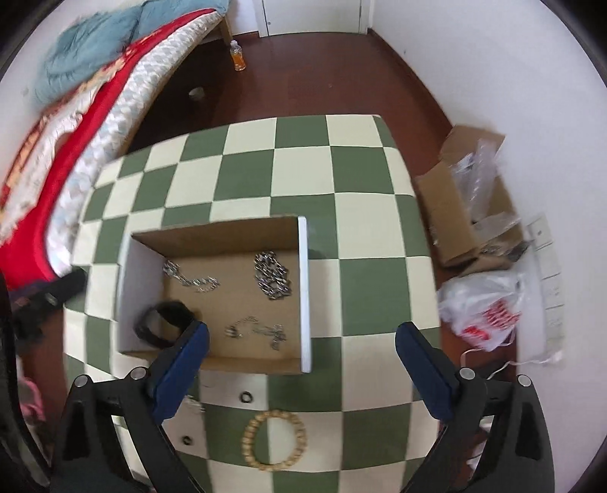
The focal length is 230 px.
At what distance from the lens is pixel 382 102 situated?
92.9 centimetres

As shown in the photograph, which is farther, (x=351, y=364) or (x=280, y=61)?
(x=280, y=61)

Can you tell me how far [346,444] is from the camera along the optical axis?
0.183 m

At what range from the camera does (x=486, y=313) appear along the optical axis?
462 mm

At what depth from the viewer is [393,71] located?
1036 mm

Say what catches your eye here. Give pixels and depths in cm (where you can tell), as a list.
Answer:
- green-and-cream checkered table (364, 228): 25.1 cm
- red quilt (56, 152)
- orange bottle (238, 57)
- white plastic bag (489, 303): 46.2 cm
- open cardboard box (305, 288): 16.4 cm
- wooden bead bracelet (274, 440)

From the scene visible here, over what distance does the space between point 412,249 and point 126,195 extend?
42.2 cm

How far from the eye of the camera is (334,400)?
0.658 ft

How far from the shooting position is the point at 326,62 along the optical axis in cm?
107.2

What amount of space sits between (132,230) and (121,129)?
0.401 meters

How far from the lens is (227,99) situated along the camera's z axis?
0.987 meters

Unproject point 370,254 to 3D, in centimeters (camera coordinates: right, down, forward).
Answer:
(7.3, -0.4, 24.2)

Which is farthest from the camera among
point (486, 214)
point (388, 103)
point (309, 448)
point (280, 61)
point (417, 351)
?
point (280, 61)

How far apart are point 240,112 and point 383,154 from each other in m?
0.954

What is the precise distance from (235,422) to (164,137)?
1260 millimetres

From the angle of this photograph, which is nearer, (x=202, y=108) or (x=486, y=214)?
(x=486, y=214)

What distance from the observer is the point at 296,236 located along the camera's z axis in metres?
0.217

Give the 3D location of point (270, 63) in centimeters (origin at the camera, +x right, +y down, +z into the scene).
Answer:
(-20.1, -124.1, 109.9)
